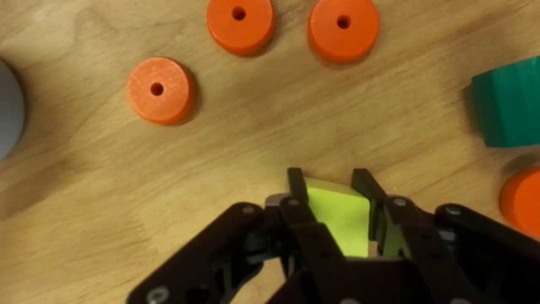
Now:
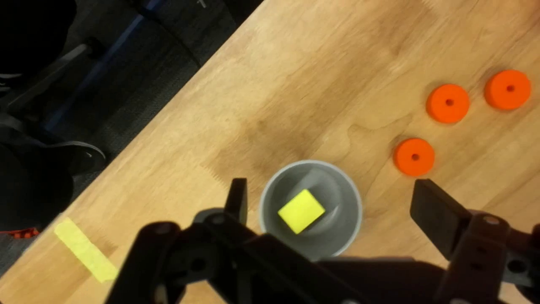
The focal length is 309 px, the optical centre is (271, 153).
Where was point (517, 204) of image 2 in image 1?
hidden
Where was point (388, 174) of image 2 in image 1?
[120, 108]
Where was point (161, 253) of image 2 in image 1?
on the gripper
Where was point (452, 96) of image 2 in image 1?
[244, 3]
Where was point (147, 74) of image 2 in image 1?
out of view
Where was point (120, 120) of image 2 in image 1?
hidden
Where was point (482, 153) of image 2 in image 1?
[275, 122]
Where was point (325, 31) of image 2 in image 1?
out of view
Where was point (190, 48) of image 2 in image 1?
out of view
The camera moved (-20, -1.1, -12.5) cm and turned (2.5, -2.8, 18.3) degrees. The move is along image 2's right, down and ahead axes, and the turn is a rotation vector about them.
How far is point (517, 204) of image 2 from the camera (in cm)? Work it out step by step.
Match in image 1: hidden, so can't triangulate
Depth by eye ≈ 30.1 cm
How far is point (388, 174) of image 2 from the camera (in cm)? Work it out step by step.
Match in image 1: (120, 108)
Lens distortion: small
With the camera's turn undone = (120, 108) rotated by (-2.5, 2.8, -18.3) degrees = (134, 168)
Parallax in x = 134 - 388 = -254 px
Pixels from centre = 134 - 271 = -137 px
Depth = (focal length * move right - pixels from centre * move ahead) / parallax = (309 * (-20) - (-137) * (-12.5)) / (-254) = (-6180 - 1712.5) / (-254) = -7892.5 / (-254) = 31.1 cm
